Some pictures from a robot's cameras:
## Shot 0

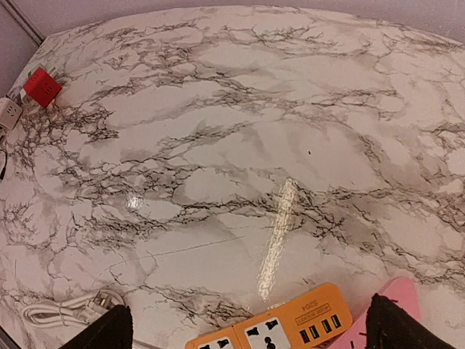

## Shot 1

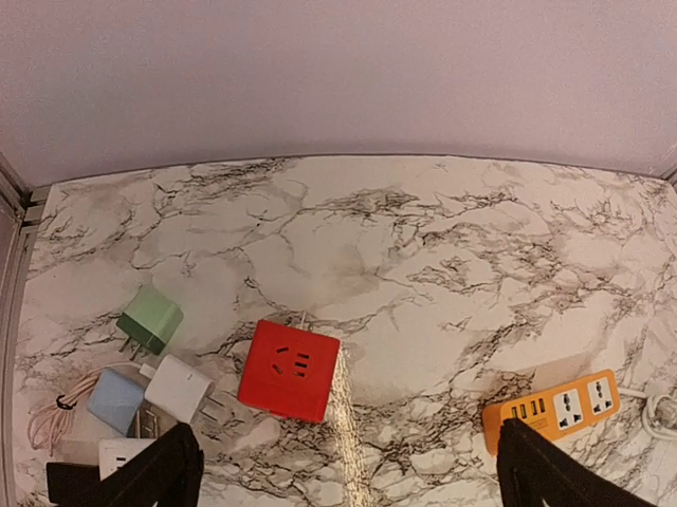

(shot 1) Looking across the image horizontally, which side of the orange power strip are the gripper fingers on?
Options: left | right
left
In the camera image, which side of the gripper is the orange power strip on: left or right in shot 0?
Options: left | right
right
